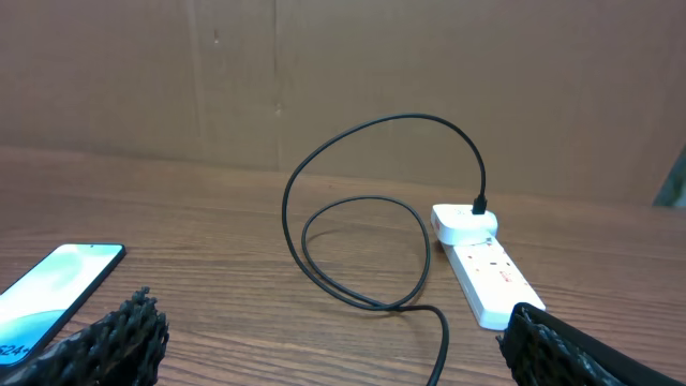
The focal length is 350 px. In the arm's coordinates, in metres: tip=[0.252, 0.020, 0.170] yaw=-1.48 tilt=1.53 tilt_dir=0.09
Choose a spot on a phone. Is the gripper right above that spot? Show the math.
Phone: at (41, 300)
Spot straight below the gripper: below the picture
Offset right in the picture ≈ -0.270 m
Offset up in the picture ≈ 0.168 m
Picture right, in the arm's axes = (cos(yaw), sin(yaw)) = (cos(-1.48), sin(-1.48)) = (0.091, -0.996)
Picture up, in the arm's axes = (-sin(yaw), cos(yaw)) = (0.996, 0.091)
Move = offset right · picture right + offset up · picture up = -0.270 · (0.091, -0.996) + 0.168 · (0.996, 0.091) = (0.143, 0.284) m
Target = tip + move = (0.252, 0.020) + (0.143, 0.284) = (0.395, 0.304) m
Length of the move = √(0.143² + 0.284²) = 0.318 m
Lined up (within 0.02 m)? 0.318 ≥ 0.02, so no
